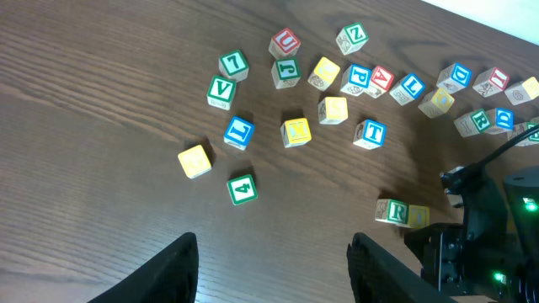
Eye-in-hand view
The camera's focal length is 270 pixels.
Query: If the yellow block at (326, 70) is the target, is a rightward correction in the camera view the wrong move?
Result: No.
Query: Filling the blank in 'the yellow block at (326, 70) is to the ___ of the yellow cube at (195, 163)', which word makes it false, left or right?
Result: Left.
